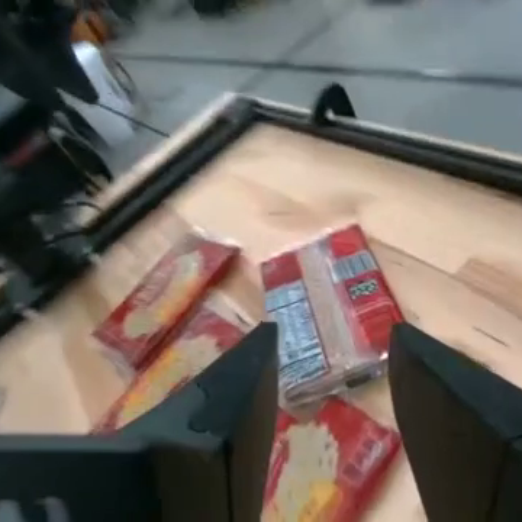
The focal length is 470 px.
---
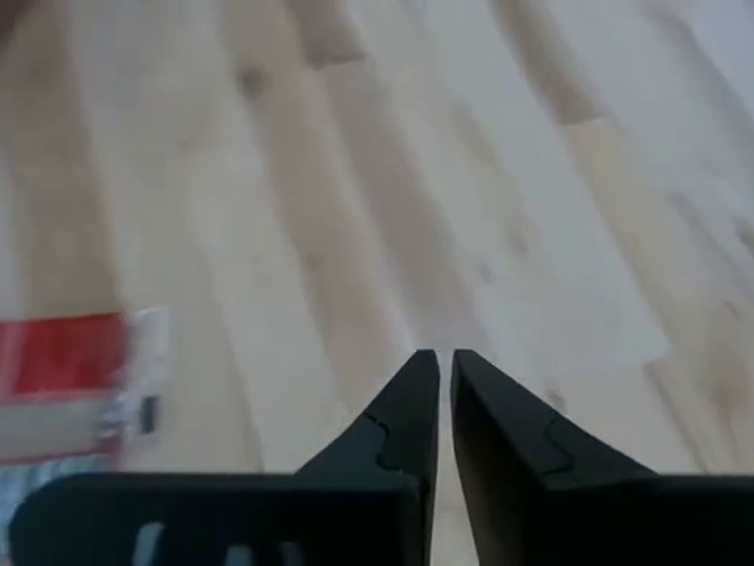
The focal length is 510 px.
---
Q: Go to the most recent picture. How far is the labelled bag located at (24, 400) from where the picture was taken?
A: 22.6 cm
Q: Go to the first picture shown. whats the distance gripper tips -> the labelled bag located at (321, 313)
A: 27.1 cm
